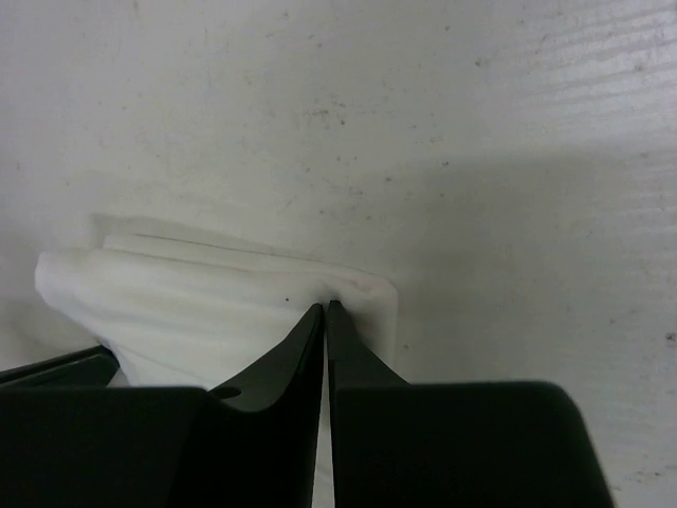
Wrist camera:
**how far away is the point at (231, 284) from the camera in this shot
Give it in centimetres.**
In camera coordinates, the point at (231, 284) has a depth of 17.2 cm.

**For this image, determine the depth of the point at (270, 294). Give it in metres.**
Measured from the camera, the point at (270, 294) is 0.164 m away.

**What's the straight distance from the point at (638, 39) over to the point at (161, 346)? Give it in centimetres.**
Between the point at (638, 39) and the point at (161, 346), the distance is 21.3 cm.

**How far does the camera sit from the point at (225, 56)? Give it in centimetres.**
The depth of the point at (225, 56) is 15.4 cm.

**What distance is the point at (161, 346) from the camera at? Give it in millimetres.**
Relative to the camera, the point at (161, 346) sits at a depth of 205 mm.

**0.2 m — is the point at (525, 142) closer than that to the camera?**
yep

